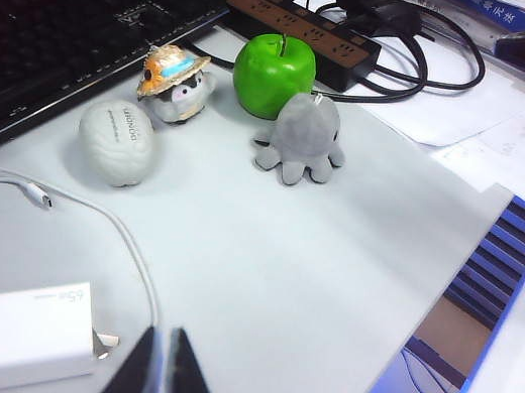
Q1. how far is the green apple at pixel <275, 70> away from the gripper tips
Answer in cm. Digits only.
A1. 34.9

